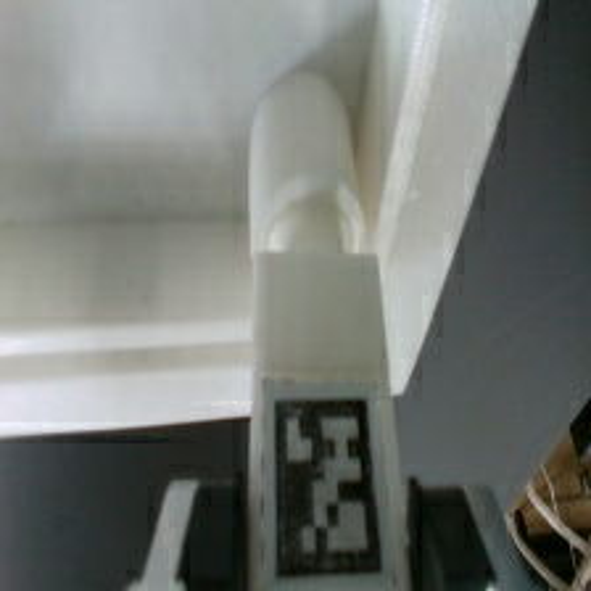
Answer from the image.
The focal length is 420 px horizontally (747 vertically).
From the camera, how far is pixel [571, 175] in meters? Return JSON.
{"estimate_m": 0.162}
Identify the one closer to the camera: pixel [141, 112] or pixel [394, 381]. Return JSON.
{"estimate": "pixel [141, 112]"}
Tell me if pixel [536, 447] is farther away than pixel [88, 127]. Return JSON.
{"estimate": true}
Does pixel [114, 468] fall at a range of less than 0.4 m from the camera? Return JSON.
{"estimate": true}
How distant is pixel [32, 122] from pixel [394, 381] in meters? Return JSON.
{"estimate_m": 0.133}
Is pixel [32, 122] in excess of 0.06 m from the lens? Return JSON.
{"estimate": true}
